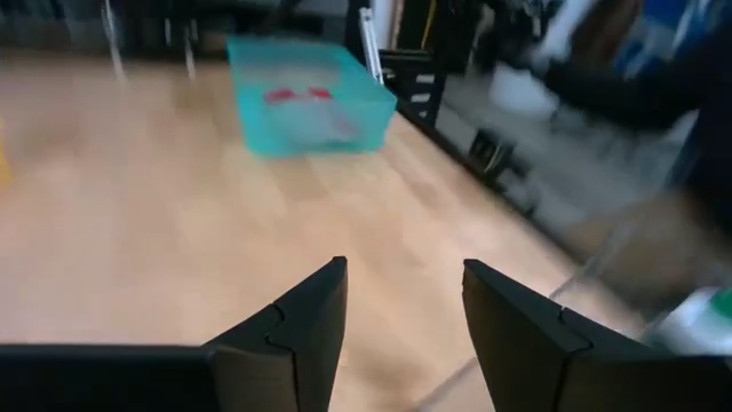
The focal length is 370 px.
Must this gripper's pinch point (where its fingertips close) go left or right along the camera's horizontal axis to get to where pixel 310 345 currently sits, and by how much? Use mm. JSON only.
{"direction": "left", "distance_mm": 20}

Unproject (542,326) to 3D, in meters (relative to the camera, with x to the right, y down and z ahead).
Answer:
(0.031, 0.021, 0.066)

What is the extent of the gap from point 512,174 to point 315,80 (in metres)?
0.39

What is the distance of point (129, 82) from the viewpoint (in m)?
0.56

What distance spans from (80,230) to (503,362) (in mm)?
351

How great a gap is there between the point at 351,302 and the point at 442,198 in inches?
7.11

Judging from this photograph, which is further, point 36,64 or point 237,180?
point 36,64

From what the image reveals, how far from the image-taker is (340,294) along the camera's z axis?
0.09 m

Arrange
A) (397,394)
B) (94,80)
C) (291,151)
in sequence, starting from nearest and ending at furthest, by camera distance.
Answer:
(397,394) < (291,151) < (94,80)

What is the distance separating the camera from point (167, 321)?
24.7 cm

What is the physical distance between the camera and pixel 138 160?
39.8cm

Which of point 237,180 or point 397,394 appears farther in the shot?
point 237,180

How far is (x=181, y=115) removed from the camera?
0.50 meters

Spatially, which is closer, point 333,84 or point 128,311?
point 128,311

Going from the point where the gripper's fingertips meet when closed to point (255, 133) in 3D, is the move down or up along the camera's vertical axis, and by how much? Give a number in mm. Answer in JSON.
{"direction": "up", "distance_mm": 104}

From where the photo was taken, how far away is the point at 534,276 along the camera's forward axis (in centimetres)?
32.5

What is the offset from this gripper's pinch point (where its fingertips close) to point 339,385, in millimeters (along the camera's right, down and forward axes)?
(-29, 88, 116)

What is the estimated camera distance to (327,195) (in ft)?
1.27

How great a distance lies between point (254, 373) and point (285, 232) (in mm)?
296

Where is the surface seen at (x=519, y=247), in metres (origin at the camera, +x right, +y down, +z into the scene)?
(0.145, 0.037, 0.356)

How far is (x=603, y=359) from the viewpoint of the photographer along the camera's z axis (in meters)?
0.05

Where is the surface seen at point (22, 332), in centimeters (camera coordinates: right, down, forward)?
(-21.6, 7.6, 22.8)

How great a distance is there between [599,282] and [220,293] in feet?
1.06

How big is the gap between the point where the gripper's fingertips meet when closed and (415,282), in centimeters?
19.9

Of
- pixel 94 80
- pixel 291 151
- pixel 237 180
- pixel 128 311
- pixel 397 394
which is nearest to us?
pixel 397 394

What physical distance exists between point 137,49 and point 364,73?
1.299 feet

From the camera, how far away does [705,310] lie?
0.20 metres
